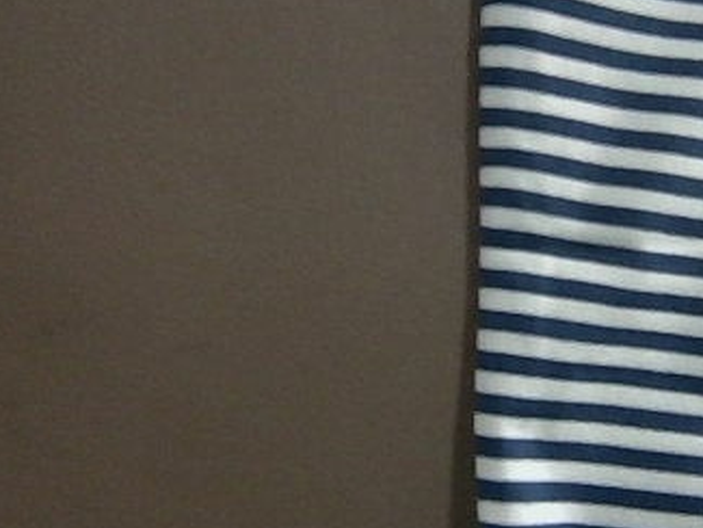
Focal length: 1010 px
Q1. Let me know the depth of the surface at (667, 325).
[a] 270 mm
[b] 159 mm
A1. [b] 159 mm

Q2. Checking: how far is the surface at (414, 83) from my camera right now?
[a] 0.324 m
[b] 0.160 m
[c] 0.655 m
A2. [b] 0.160 m

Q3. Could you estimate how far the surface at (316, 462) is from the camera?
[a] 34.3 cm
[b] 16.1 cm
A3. [b] 16.1 cm

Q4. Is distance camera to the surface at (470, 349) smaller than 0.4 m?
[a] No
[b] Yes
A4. [b] Yes

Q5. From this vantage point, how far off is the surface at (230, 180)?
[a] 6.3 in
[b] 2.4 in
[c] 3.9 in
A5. [a] 6.3 in

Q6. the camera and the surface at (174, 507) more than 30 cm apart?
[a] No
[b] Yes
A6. [a] No

